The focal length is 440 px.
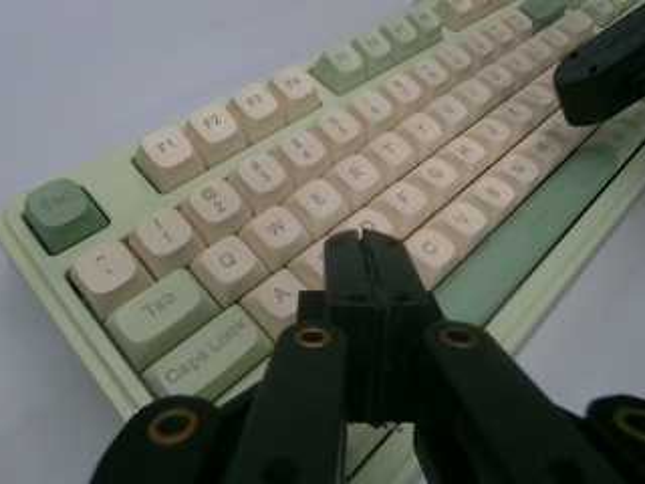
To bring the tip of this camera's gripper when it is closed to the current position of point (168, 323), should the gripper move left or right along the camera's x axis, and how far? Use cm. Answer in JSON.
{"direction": "left", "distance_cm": 5.0}

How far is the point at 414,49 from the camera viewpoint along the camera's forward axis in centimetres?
20.5

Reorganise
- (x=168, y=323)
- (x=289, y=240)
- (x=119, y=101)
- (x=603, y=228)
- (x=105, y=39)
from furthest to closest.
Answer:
(x=105, y=39), (x=119, y=101), (x=603, y=228), (x=289, y=240), (x=168, y=323)

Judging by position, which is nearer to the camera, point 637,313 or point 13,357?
point 13,357

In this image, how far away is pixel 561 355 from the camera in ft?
0.518

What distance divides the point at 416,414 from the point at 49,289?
108 mm

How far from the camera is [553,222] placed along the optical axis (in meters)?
0.158

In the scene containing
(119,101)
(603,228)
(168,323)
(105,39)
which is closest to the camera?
(168,323)

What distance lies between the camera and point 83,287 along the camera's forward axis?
0.394 feet

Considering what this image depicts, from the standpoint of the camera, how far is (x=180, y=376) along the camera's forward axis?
0.112 metres

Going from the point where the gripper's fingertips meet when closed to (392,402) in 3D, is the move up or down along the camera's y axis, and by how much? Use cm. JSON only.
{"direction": "down", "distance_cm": 2.1}

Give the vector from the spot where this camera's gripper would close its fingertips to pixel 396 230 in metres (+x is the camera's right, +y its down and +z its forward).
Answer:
(0.017, -0.011, 0.035)

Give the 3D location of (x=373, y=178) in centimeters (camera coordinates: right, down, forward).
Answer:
(1.8, -2.3, 15.8)

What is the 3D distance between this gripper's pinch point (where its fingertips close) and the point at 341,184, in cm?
5.0

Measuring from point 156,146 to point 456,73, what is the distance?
13.4cm

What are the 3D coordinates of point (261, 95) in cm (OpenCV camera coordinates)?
(-2.3, -5.5, 16.5)

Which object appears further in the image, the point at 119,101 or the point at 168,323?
the point at 119,101

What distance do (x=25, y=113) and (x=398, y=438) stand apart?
21.5cm

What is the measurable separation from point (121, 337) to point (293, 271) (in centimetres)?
5.1

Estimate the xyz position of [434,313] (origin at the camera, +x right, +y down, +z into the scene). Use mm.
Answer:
(20, 13, 78)

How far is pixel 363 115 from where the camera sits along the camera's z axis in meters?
0.171

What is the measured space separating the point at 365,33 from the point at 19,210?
15.4 centimetres

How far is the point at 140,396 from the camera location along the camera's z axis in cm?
11.2

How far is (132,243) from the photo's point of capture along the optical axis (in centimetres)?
13.2

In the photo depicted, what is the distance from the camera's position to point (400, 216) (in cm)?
15.0

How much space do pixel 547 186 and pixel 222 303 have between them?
0.128 meters

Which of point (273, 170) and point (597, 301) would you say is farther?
point (597, 301)
